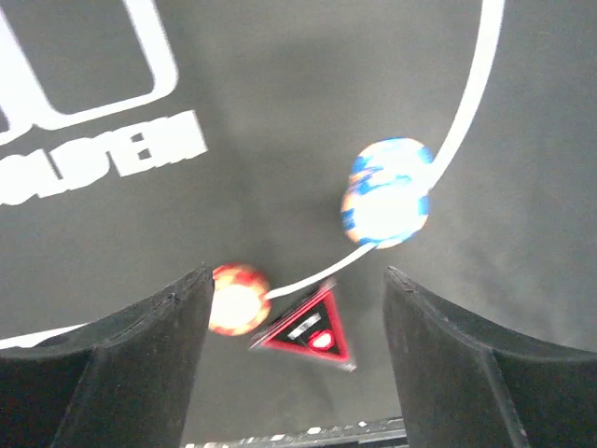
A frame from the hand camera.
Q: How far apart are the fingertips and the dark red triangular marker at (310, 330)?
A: It measures 10 cm.
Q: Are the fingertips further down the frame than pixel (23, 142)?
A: Yes.
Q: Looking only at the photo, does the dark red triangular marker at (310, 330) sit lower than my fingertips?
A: Yes.
